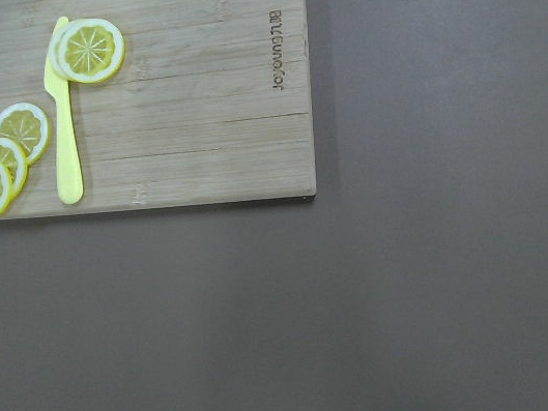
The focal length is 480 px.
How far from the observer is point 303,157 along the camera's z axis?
374mm

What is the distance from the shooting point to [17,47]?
44.7 centimetres

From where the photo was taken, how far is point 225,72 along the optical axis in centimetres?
39.8

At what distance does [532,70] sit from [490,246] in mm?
141

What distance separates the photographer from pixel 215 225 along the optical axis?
40.0 centimetres

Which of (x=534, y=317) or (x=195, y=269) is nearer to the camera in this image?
(x=534, y=317)

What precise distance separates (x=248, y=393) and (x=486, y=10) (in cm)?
35.7

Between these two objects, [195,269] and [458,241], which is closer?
[458,241]

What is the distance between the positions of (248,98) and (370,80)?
0.333 feet

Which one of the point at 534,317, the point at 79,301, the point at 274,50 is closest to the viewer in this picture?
the point at 534,317

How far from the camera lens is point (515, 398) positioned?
333 mm

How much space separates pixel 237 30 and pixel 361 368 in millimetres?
288

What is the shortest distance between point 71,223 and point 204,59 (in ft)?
0.605

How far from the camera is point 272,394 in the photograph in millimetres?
371

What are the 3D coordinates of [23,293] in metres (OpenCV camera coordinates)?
(-0.219, 0.077, 0.430)

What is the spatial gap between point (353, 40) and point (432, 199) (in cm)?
14.8

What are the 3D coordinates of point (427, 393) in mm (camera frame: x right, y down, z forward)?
(111, 137, 346)

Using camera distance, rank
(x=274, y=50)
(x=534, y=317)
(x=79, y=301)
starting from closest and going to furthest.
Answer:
1. (x=534, y=317)
2. (x=274, y=50)
3. (x=79, y=301)

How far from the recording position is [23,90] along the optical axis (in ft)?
1.438

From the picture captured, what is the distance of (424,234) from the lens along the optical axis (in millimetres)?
362

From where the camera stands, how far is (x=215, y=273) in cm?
39.4

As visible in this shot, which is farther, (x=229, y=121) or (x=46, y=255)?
(x=46, y=255)

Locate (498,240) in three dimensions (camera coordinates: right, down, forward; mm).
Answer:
(167, 26, 349)
